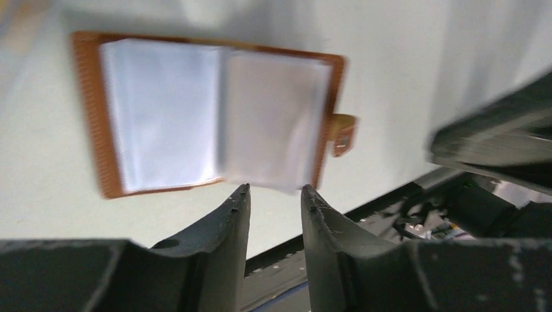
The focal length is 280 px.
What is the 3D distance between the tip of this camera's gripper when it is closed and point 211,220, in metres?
0.058

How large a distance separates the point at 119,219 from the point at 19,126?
82 millimetres

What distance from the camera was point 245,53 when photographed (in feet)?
0.578

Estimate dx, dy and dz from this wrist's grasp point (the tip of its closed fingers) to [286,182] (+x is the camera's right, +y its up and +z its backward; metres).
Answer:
(0.008, -0.002, -0.077)

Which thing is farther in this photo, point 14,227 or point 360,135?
point 360,135

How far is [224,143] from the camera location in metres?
0.199

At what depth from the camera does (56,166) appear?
0.165 m

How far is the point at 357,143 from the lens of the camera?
0.269 m

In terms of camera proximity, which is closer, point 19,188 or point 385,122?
point 19,188

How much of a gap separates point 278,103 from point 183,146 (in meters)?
0.070

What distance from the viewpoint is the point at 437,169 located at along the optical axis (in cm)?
35.9

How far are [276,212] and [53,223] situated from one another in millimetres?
166

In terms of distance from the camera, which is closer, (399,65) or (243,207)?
(243,207)

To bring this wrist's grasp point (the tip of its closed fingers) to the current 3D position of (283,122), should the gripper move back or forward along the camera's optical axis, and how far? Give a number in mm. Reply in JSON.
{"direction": "forward", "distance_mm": 50}

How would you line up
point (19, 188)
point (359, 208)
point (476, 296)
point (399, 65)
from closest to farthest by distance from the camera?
point (476, 296) < point (19, 188) < point (399, 65) < point (359, 208)

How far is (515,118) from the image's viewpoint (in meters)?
0.105

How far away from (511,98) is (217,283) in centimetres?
13.0

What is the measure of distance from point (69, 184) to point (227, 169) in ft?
0.327

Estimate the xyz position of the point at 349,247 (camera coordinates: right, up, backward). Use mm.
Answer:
(18, -23, -70)

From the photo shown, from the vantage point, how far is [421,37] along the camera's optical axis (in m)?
0.245

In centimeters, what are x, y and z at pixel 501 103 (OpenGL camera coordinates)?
(9.2, 2.2, -11.4)

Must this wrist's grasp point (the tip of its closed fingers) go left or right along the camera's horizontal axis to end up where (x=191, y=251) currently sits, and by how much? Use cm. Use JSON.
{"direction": "left", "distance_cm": 1.9}

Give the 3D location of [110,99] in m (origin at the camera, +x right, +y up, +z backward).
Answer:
(-0.096, 0.033, -0.159)

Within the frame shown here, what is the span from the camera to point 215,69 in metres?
0.173

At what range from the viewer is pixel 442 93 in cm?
29.3

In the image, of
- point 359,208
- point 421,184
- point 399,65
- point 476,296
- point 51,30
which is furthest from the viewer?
point 421,184

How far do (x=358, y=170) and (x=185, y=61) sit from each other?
0.199 m
